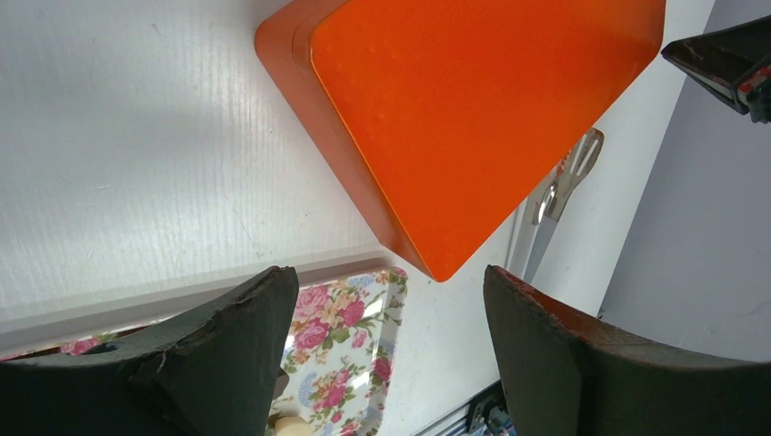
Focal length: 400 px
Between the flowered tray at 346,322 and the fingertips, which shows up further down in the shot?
the flowered tray at 346,322
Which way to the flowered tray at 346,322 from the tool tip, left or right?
left
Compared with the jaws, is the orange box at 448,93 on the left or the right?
right
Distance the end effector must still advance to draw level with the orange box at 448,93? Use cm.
around 12.0 cm
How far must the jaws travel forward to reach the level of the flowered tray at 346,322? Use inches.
around 2.8 in
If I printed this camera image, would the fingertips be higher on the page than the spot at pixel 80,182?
no
